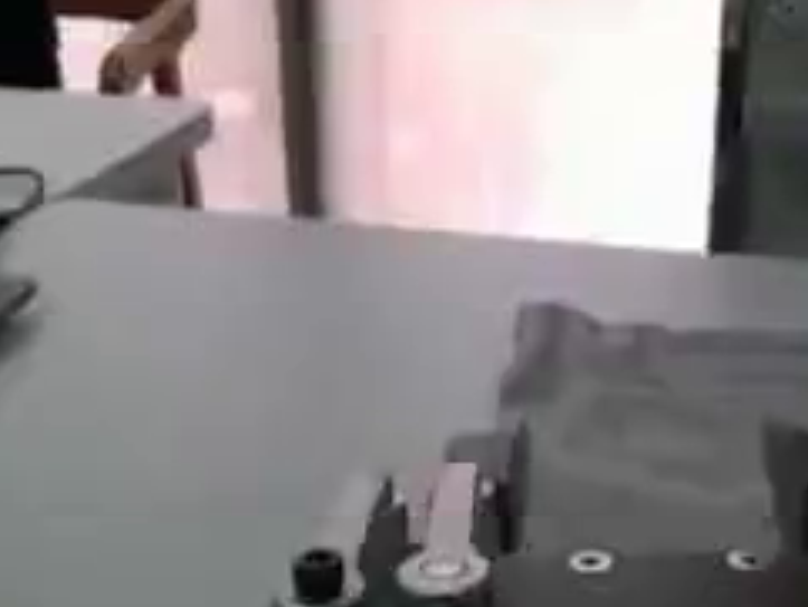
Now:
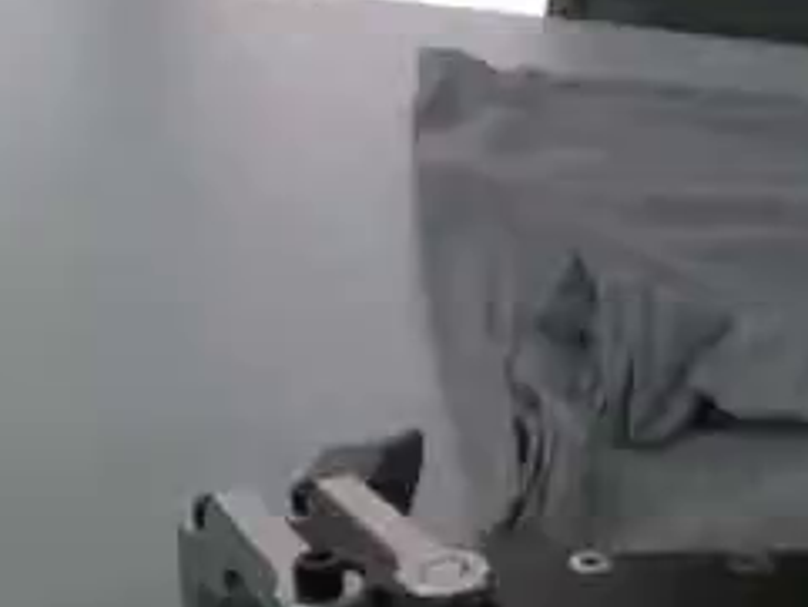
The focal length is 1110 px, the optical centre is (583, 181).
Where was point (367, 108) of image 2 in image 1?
[456, 383]
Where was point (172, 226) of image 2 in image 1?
[212, 556]
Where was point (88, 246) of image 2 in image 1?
[116, 587]
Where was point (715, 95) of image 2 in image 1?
out of view
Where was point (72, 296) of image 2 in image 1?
out of view
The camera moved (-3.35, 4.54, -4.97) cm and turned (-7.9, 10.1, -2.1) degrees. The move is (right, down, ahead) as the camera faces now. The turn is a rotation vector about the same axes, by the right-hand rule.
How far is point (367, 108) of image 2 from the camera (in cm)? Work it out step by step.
Same point in image 1: (456, 383)
Lens distortion: small
Corrected for the turn = (456, 383) rotated by (7.9, -10.1, 2.1) degrees = (250, 223)
Shift in x = 250 - 367 = -117 px
Pixels from centre = 250 - 583 = -333 px
Depth = (focal length · move right - pixels from centre · move ahead) / shift = (1110 · (-3.35) - (-333) · (-4.97)) / (-117) = (-3718.5 - 1655.01) / (-117) = -5373.51 / (-117) = 45.9 cm
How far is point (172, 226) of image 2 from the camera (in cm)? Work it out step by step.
Same point in image 1: (212, 556)
Lens distortion: small
Corrected for the turn = (212, 556) rotated by (7.9, -10.1, 2.1) degrees = (-15, 396)
Shift in x = -15 - 172 = -187 px
Pixels from centre = -15 - 583 = -598 px
Depth = (focal length · move right - pixels from centre · move ahead) / shift = (1110 · (-3.35) - (-598) · (-4.97)) / (-187) = (-3718.5 - 2972.06) / (-187) = -6690.56 / (-187) = 35.8 cm
